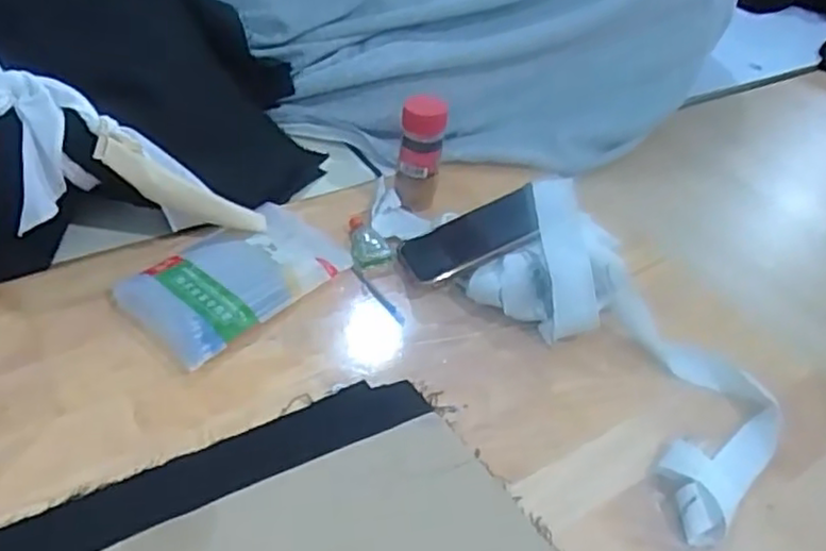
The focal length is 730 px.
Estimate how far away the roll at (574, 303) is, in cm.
56.2
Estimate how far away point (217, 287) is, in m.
0.59
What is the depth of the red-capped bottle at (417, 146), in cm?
68.2
